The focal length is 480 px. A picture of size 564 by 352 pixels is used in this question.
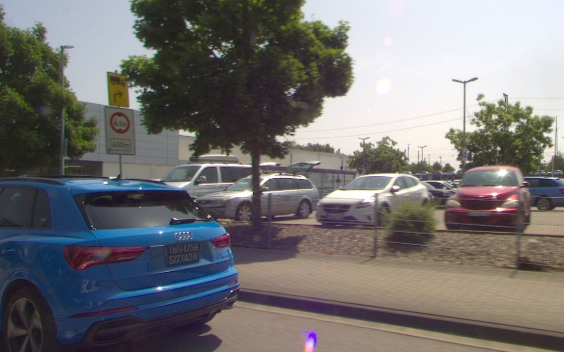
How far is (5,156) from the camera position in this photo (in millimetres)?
19840

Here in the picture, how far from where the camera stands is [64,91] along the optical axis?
60.5 ft

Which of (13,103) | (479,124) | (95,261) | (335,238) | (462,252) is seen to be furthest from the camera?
(479,124)

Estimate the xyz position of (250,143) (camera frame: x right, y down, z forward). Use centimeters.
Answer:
(-77, -79, 1245)

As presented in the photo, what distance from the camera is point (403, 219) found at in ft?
29.9

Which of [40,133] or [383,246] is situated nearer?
[383,246]

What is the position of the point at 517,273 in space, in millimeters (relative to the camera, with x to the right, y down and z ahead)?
(3561, 1416, 6876)

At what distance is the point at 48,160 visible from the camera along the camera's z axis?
19.2m

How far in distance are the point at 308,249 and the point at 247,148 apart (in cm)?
413

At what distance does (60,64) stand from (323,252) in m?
15.1

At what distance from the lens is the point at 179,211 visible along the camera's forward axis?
456cm

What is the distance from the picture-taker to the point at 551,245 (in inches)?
305

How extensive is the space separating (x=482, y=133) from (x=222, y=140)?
23148 millimetres

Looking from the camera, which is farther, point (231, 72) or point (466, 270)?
point (231, 72)

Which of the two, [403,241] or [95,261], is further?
[403,241]

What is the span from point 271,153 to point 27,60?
11195 mm

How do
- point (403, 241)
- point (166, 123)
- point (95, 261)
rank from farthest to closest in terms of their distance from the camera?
point (166, 123), point (403, 241), point (95, 261)

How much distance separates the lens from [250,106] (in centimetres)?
1054

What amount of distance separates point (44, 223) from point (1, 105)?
16751mm

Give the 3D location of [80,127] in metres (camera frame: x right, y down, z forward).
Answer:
(-7.99, -1.90, 20.61)

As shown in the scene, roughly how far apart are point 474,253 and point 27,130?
15646mm

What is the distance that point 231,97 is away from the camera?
429 inches

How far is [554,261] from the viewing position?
7183 mm
